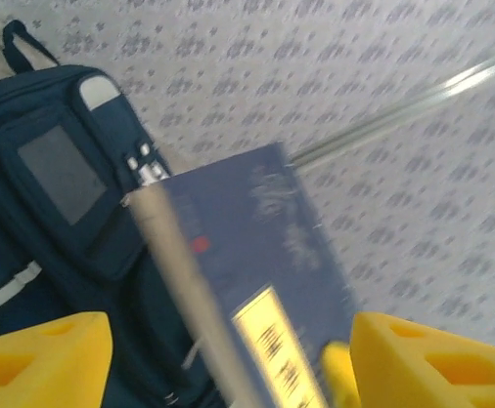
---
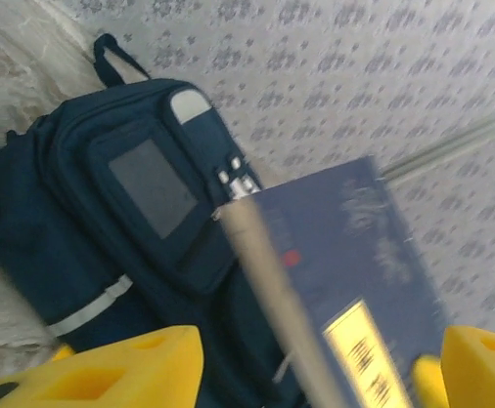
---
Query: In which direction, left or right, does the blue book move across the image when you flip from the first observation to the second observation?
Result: right
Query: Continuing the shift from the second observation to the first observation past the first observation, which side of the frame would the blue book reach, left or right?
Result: left
